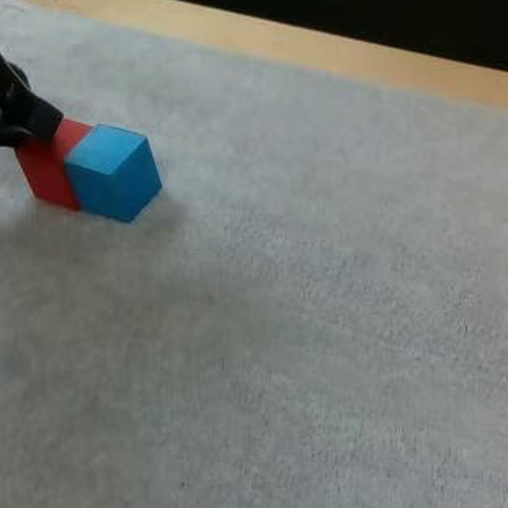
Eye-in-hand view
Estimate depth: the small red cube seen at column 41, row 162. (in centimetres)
roughly 62.4 cm
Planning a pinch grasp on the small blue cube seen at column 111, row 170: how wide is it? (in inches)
roughly 2.3 in
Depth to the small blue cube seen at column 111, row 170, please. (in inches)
roughly 23.7 in
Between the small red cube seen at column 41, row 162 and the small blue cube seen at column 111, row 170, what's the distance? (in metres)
roughly 0.054 m
